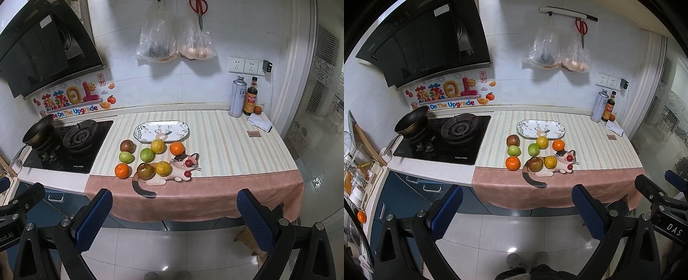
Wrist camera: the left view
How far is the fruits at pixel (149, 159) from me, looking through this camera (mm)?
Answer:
619 millimetres
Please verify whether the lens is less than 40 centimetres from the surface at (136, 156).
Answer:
no
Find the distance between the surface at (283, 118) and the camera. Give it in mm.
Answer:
744 millimetres
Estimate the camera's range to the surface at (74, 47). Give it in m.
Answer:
0.54 metres
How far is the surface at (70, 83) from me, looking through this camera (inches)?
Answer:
30 inches
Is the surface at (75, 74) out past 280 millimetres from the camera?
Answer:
yes
